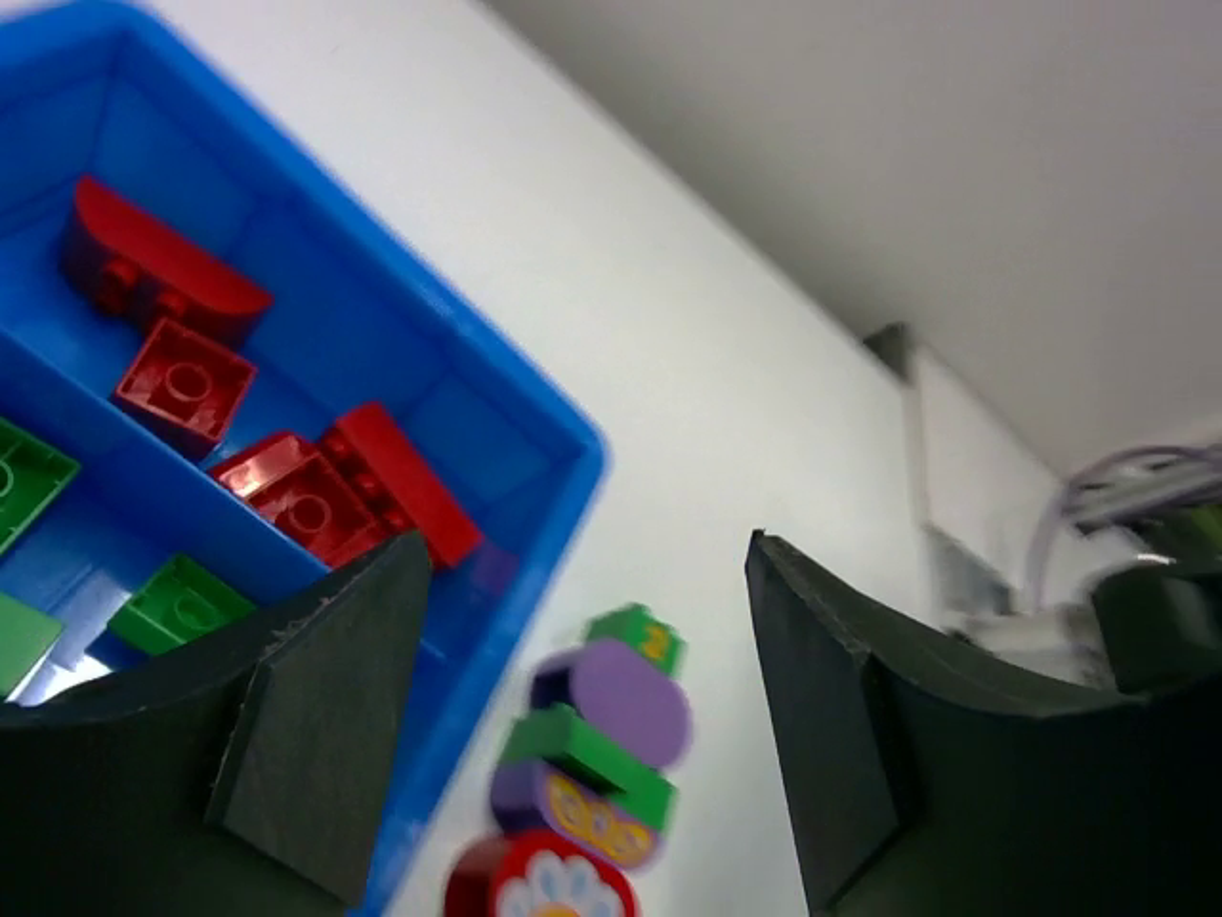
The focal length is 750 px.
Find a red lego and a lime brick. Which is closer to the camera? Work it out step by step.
Red lego: pixel (125, 258), depth ≈ 22.5 cm
Lime brick: pixel (634, 625), depth ≈ 31.3 cm
Depths: 22.5 < 31.3
Closer: red lego
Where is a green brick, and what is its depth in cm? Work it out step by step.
Location: (184, 602)
Opposite edges: (143, 652), (216, 579)
Size in the image = √((216 − 143)² + (652 − 579)²) = 103 px
True size ≈ 2.8 cm
Depth = focal length × true size / size in the image = 750 × 2.8 / 103 = 20.4 cm
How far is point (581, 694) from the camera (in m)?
0.280
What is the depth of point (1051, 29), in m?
0.476
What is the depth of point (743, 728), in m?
0.372
